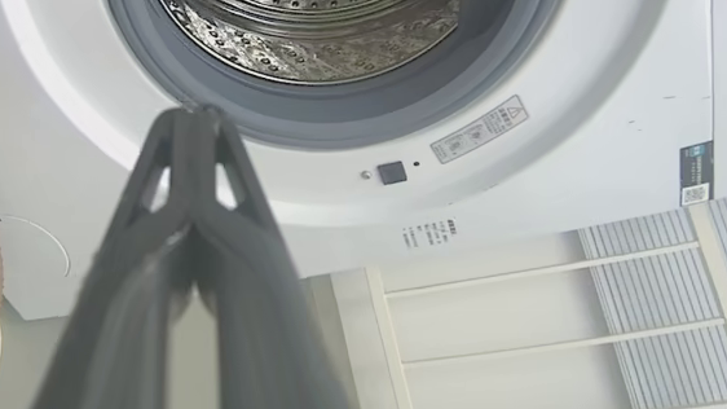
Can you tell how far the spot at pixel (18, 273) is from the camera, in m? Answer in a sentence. The distance from the camera to the spot at pixel (18, 273) is 0.65 meters.
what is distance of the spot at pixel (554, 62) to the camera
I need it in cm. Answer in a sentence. Relative to the camera, the spot at pixel (554, 62) sits at a depth of 52 centimeters.
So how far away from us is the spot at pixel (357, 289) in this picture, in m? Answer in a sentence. From where the picture was taken, the spot at pixel (357, 289) is about 2.26 meters away.
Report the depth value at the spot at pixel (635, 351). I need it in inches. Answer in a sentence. From the lens, the spot at pixel (635, 351) is about 82 inches away.
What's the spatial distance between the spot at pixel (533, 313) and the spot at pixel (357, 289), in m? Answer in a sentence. Measured point to point, the spot at pixel (533, 313) and the spot at pixel (357, 289) are 0.54 meters apart.
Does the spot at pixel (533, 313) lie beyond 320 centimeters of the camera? Nope
